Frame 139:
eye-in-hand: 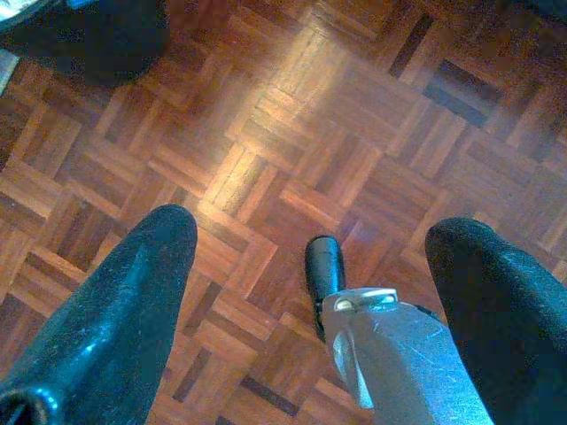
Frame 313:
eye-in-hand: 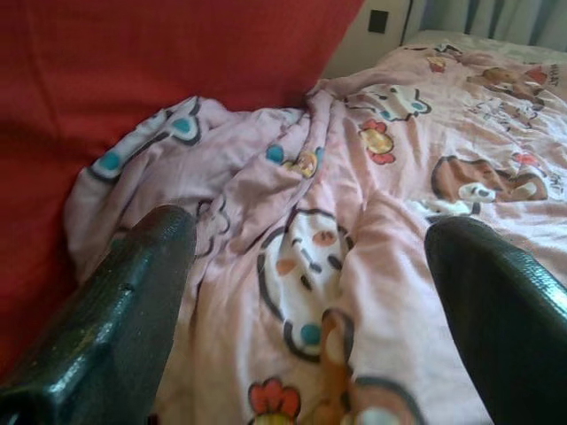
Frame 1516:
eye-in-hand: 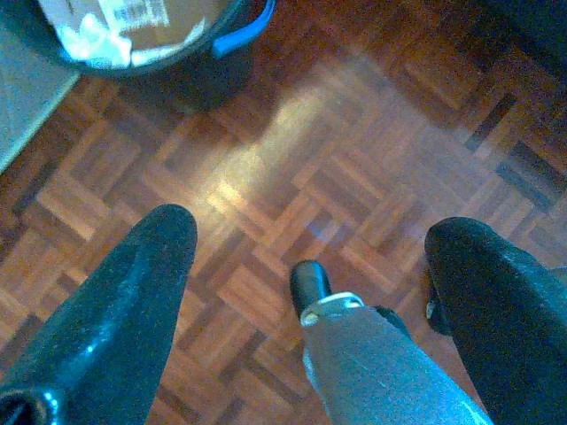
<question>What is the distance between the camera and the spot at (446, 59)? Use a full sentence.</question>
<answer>The depth of the spot at (446, 59) is 62.9 centimeters.</answer>
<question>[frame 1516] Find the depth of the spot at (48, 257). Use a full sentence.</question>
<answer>Relative to the camera, the spot at (48, 257) sits at a depth of 65.6 centimeters.</answer>
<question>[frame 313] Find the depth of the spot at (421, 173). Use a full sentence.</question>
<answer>The spot at (421, 173) appears at a camera distance of 61.6 centimeters.</answer>
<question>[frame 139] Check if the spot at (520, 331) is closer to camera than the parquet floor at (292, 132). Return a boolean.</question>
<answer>True</answer>
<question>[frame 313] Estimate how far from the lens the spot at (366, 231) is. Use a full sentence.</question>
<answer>Relative to the camera, the spot at (366, 231) sits at a depth of 44.3 centimeters.</answer>
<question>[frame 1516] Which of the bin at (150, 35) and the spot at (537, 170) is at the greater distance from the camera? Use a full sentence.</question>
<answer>Of the pair the bin at (150, 35) and the spot at (537, 170), the one farther out is the spot at (537, 170).</answer>
